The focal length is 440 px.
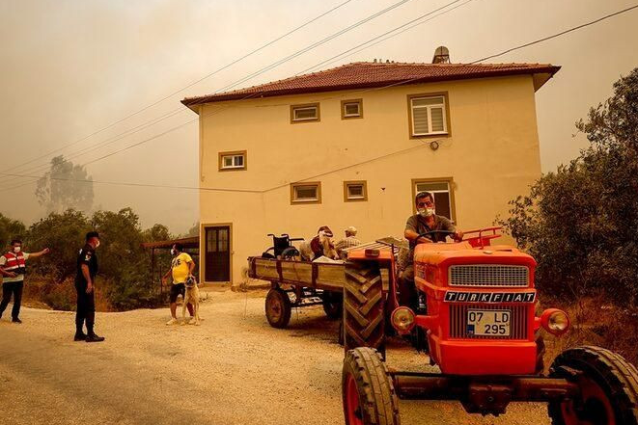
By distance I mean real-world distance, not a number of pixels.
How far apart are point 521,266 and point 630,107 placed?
611cm

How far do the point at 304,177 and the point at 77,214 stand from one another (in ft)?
75.9

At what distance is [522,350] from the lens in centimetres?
342

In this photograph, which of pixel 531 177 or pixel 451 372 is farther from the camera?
pixel 531 177

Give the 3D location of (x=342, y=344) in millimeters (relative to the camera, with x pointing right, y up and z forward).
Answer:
(374, -2255, 7816)

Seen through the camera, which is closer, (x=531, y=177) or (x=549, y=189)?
(x=549, y=189)

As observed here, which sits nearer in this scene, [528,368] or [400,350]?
[528,368]

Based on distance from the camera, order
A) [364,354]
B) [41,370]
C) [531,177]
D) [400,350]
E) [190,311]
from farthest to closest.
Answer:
[531,177]
[190,311]
[400,350]
[41,370]
[364,354]

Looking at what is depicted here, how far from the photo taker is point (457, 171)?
54.2ft

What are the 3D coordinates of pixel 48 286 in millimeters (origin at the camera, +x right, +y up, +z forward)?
(-12641, -3429, 20121)

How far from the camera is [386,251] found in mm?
5579

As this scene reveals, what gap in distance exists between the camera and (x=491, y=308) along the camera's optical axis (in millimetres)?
3463

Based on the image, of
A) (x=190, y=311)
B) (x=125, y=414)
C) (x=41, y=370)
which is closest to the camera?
(x=125, y=414)

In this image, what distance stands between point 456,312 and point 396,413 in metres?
0.91

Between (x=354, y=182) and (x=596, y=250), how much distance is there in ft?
32.4

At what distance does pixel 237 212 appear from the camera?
17.6 meters

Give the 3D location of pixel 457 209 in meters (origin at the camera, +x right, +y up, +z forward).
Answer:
(4.96, 0.16, 16.39)

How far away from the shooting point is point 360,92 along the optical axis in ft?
57.4

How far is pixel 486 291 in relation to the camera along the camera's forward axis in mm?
3446

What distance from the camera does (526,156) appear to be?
53.1ft

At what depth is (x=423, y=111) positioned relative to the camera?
1719 cm

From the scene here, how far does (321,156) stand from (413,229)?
41.9ft

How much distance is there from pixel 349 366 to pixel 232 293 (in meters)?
13.1
